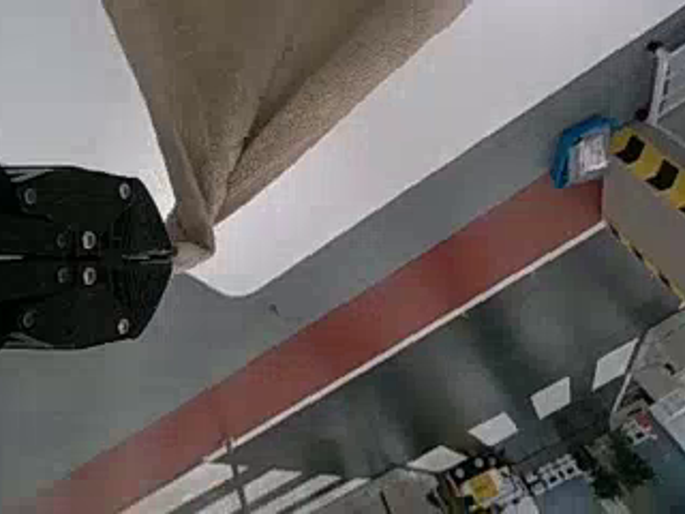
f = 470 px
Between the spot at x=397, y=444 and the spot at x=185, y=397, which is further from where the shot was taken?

the spot at x=397, y=444

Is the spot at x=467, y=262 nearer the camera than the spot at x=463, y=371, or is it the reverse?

the spot at x=467, y=262

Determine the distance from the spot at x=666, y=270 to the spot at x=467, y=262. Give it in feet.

3.3 feet

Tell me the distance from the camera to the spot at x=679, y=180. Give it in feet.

6.5 feet

